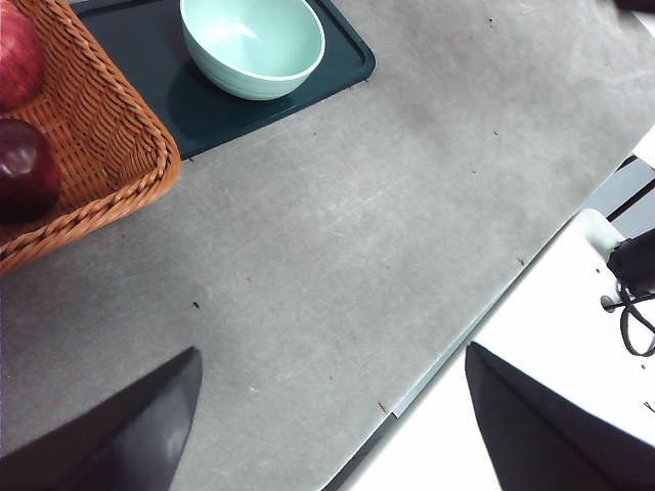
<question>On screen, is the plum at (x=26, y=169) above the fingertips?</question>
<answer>Yes.</answer>
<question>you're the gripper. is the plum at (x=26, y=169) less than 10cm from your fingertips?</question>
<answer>No.</answer>
